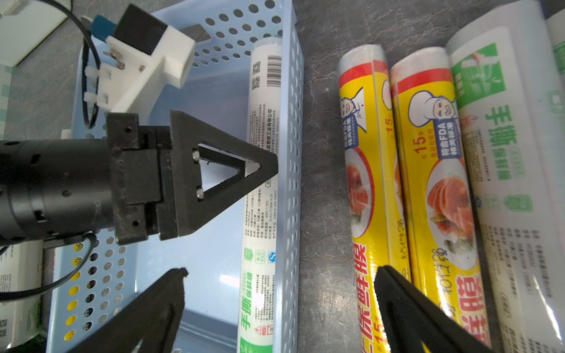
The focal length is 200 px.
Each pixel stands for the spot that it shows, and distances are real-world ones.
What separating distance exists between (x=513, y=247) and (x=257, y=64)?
22.8 cm

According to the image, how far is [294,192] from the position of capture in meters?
0.17

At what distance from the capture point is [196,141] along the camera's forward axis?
0.415 ft

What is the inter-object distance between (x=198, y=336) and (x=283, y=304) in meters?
0.17

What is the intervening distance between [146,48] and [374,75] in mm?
175

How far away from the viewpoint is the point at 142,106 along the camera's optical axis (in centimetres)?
14.8

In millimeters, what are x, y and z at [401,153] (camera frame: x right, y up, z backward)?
(98, 14, -158)

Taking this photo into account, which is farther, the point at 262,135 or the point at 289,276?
the point at 262,135

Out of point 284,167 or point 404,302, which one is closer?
point 404,302

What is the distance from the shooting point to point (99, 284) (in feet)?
0.79

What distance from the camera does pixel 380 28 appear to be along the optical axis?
0.20 meters

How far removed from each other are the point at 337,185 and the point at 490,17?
0.15 m

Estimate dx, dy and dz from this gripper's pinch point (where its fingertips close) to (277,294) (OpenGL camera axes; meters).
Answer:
(-0.001, -0.026, -0.037)

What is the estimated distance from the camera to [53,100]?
405mm

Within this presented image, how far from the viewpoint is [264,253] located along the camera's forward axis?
0.17 metres

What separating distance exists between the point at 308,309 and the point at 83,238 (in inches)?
7.71

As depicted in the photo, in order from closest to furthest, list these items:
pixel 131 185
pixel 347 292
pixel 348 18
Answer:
pixel 131 185 → pixel 347 292 → pixel 348 18

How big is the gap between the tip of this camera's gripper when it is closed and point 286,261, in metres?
0.05

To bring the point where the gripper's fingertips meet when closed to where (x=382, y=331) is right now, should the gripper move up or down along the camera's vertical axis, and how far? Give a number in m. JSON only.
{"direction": "down", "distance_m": 0.059}

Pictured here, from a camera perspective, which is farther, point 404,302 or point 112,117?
point 112,117

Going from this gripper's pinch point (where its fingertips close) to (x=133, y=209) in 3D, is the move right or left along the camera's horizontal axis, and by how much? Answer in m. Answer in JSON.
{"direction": "left", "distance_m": 0.078}

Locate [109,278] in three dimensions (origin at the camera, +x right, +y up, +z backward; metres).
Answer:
(-0.214, -0.127, -0.252)

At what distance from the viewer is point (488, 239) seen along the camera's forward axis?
0.451 feet

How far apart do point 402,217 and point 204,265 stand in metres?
0.22

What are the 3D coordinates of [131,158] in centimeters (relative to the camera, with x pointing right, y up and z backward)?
(-8.0, 0.6, -10.8)

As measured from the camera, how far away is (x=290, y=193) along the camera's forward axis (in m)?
0.15

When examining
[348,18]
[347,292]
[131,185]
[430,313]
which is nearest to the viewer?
[430,313]
